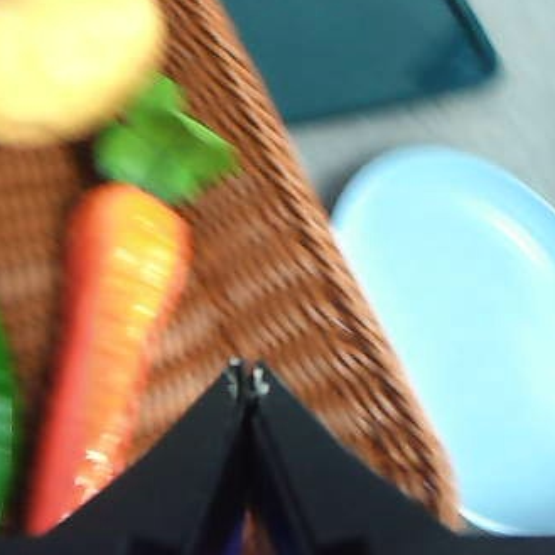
gripper axis vs the green vegetable @ column 157, row 149: inside 20mm?
Answer:
No
gripper axis vs the tan-yellow potato: inside 50mm?
Answer:
No
How far is the tan-yellow potato in front of your fingers, counting only the direction they point?
Answer:
166mm
